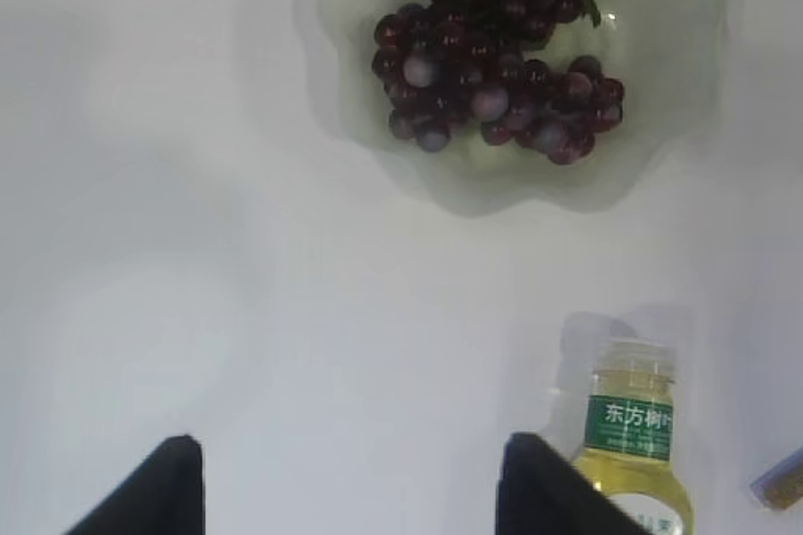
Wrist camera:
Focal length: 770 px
1. Which is closer, the grape at pixel <499, 44> or the plate at pixel <656, 76>, to the gripper fingertips?
the grape
2. teleop check: sideways distance from claw to the bottle at pixel <632, 436> in m?
right: 0.142 m
3. How far should I advance the hand so its fingertips are level with the bottle at pixel <632, 436> in m?
~0.228 m
